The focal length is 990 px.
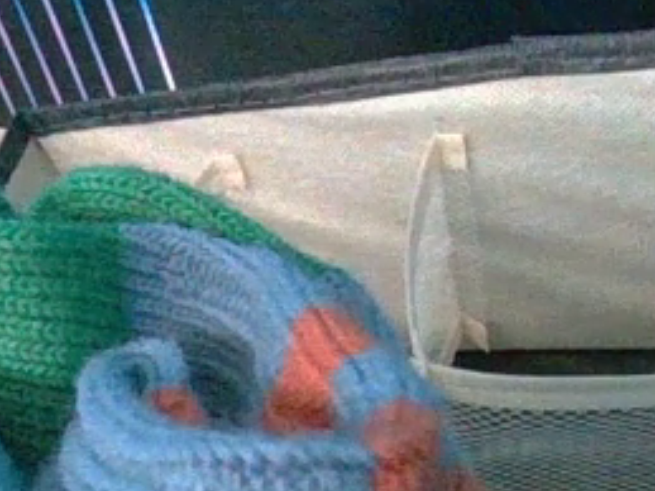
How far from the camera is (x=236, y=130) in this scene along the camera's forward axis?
0.901 ft

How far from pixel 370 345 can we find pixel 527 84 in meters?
0.19

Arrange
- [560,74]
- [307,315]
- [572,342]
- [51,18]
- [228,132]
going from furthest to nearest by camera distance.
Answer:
[51,18] > [572,342] > [228,132] > [560,74] > [307,315]

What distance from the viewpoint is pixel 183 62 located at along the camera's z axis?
0.42m

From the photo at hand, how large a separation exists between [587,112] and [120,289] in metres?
0.19

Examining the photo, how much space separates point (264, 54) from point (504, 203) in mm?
153

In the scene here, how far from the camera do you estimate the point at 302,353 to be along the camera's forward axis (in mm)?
77

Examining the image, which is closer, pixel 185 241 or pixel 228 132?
pixel 185 241

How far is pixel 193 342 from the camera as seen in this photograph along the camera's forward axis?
8.5cm

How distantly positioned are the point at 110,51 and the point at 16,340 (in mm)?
371

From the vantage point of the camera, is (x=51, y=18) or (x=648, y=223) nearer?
(x=648, y=223)

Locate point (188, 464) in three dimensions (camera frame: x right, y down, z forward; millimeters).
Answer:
(-9, 14, 60)

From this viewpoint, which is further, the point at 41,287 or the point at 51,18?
the point at 51,18

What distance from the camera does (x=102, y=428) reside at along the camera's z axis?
0.07 meters

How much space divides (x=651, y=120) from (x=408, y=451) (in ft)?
0.69

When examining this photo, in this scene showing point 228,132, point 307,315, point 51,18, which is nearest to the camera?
point 307,315

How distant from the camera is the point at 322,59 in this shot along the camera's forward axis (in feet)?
1.26

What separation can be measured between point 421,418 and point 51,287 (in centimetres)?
3.7

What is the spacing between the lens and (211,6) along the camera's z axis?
394mm

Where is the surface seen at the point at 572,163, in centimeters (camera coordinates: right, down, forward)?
(6.3, -2.1, 26.6)

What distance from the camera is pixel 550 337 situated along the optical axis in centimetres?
30.3

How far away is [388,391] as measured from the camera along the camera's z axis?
7.0cm

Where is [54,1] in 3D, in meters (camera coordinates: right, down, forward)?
(-0.119, -0.106, 0.432)
